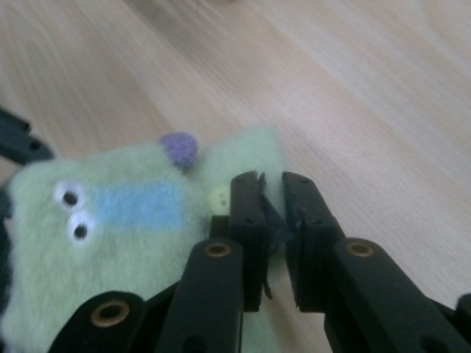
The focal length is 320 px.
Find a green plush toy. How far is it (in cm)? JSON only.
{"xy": [115, 209], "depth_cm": 8.5}
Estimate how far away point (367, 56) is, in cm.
16.2
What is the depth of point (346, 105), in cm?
15.6
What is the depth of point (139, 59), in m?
0.20
